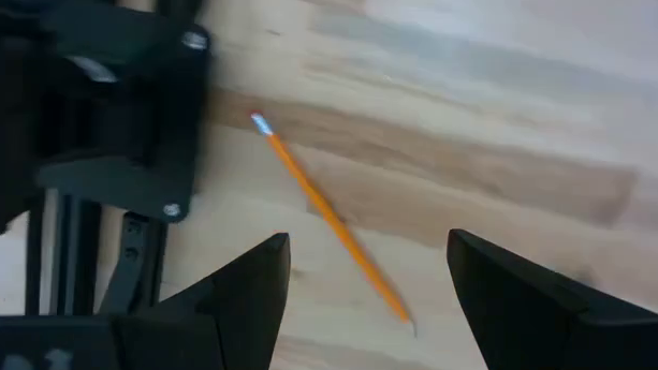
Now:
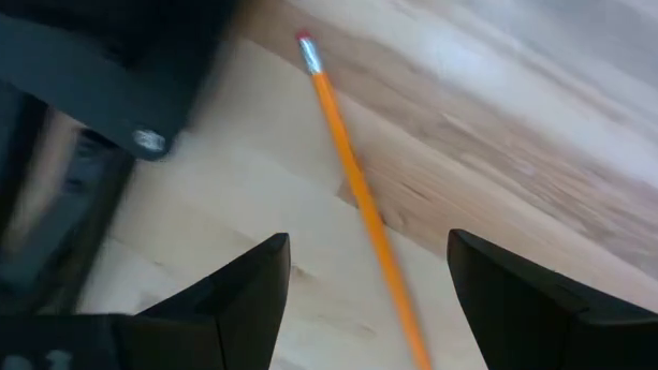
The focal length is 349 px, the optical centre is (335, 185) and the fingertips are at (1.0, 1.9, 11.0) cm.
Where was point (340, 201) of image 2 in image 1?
[310, 215]
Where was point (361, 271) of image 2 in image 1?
[338, 260]
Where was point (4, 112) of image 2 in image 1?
[73, 215]
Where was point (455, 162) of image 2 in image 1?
[380, 168]
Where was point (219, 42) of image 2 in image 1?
[199, 132]
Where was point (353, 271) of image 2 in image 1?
[332, 261]
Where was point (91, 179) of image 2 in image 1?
[140, 245]
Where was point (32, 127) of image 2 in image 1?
[95, 221]
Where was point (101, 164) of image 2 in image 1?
[144, 233]
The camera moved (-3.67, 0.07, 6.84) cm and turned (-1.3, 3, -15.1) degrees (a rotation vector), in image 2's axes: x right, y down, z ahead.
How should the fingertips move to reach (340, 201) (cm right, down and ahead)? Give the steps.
Match in image 1: (310, 215)
Lens distortion: small
Corrected for the turn = (310, 215) rotated by (1.3, -3, 15.1) degrees = (286, 197)
Parallax in x = 286 - 340 = -54 px
Pixels from centre = 286 - 335 = -49 px
Depth = (focal length * move right - pixels from centre * move ahead) / parallax = (349 * (-3.67) - (-49) * 6.84) / (-54) = (-1280.83 - (-335.16)) / (-54) = -945.67 / (-54) = 17.5 cm
Right of the camera = (x - centre x) * depth / focal length = (340 - 335) * 17.5 / 349 = 0.3 cm
Down from the camera = (y - centre y) * depth / focal length = (201 - 185) * 17.5 / 349 = 0.8 cm
From the fingertips = (right, down, depth) - fingertips = (0.3, 0.8, 17.5) - (1.0, 1.9, 11.0) = (-0.7, -1.1, 6.5) cm
If I closed now, would that point be between the fingertips? no
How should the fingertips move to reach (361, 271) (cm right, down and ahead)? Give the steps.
Match in image 1: (338, 260)
Lens distortion: small
Corrected for the turn = (338, 260) rotated by (1.3, -3, 15.1) degrees = (301, 248)
Parallax in x = 301 - 361 = -60 px
Pixels from centre = 301 - 335 = -34 px
Depth = (focal length * move right - pixels from centre * move ahead) / parallax = (349 * (-3.67) - (-34) * 6.84) / (-60) = (-1280.83 - (-232.56)) / (-60) = -1048.27 / (-60) = 17.5 cm
Right of the camera = (x - centre x) * depth / focal length = (361 - 335) * 17.5 / 349 = 1.3 cm
Down from the camera = (y - centre y) * depth / focal length = (271 - 185) * 17.5 / 349 = 4.3 cm
From the fingertips = (right, down, depth) - fingertips = (1.3, 4.3, 17.5) - (1.0, 1.9, 11.0) = (0.3, 2.4, 6.5) cm
If I closed now, would that point be between the fingertips? no
